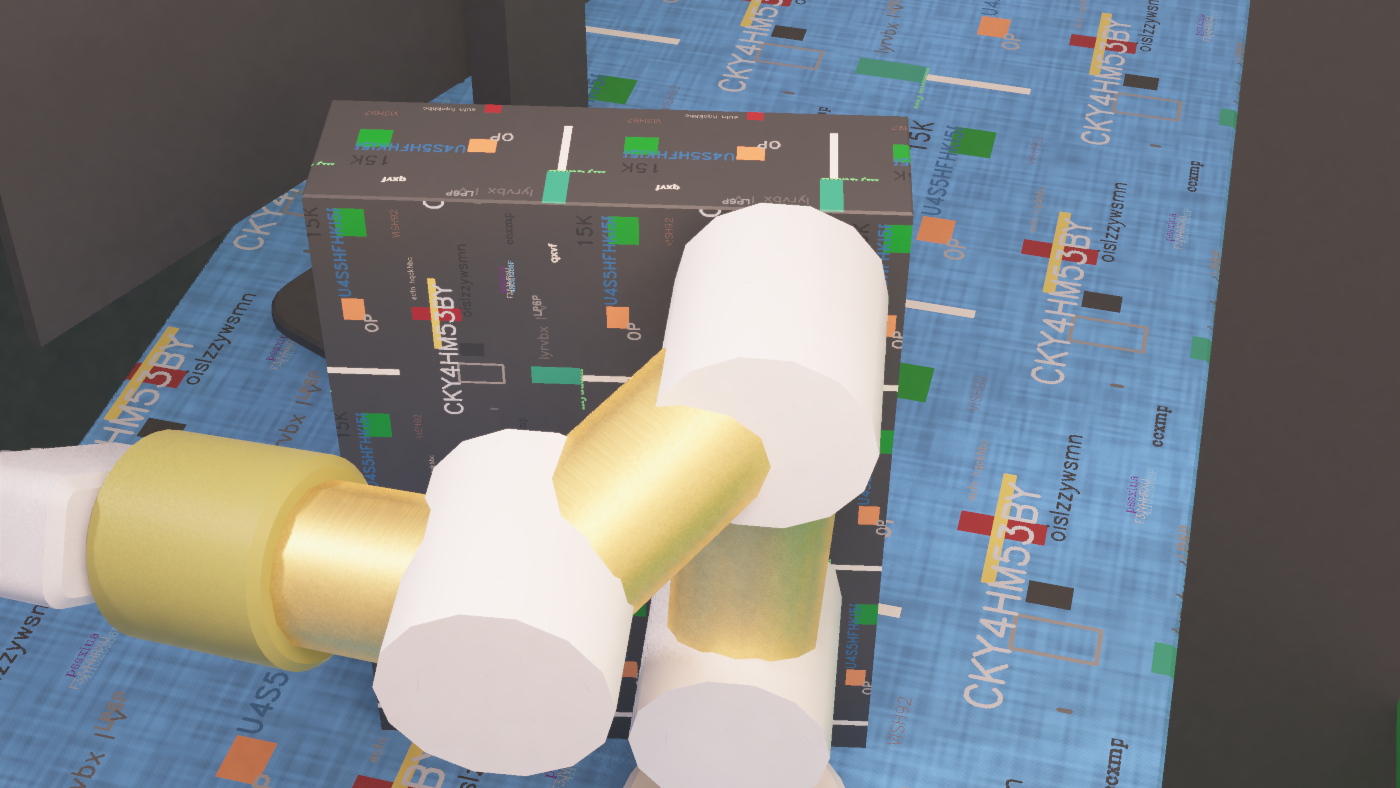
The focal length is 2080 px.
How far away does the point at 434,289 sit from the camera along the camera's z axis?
28.18 inches

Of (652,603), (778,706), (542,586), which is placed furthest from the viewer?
(652,603)

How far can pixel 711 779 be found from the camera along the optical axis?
0.731m

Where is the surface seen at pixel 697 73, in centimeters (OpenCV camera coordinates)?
(-0.2, -19.3, 125.4)

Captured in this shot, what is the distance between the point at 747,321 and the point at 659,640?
0.160 meters

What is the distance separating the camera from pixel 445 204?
2.269 ft

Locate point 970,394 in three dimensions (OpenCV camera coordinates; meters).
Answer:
(0.135, 0.000, 1.037)

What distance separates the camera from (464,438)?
762 mm

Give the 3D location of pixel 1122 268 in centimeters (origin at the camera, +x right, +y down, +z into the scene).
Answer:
(22.6, -6.7, 111.3)

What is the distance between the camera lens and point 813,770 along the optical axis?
722 mm

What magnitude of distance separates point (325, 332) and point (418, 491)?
0.081 meters

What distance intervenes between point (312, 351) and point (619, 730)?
0.972 feet

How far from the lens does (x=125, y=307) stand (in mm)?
1490

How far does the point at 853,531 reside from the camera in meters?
0.785

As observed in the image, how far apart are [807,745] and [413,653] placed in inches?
7.19

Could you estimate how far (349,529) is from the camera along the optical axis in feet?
2.028

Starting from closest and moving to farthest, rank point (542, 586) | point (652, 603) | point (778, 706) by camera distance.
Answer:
point (542, 586), point (778, 706), point (652, 603)

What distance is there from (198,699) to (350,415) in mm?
199

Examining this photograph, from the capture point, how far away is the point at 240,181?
895mm

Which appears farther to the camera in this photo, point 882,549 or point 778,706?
point 882,549

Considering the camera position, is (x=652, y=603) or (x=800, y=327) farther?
(x=652, y=603)

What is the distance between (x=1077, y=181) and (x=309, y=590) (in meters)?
0.668

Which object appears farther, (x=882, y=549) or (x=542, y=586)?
(x=882, y=549)
